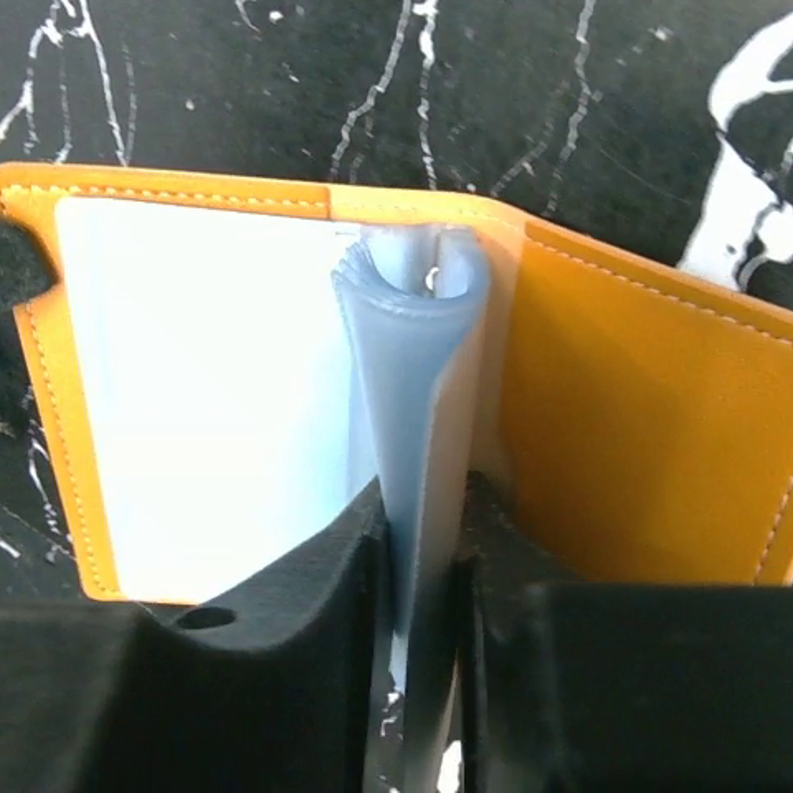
- To centre the card holder at pixel 598,438 in the shot, which way should the camera pan, left or right?
- right
- Which way does the wallet at pixel 263,362 travel if it's shoved inward, toward the photo's middle, left or right?
- right
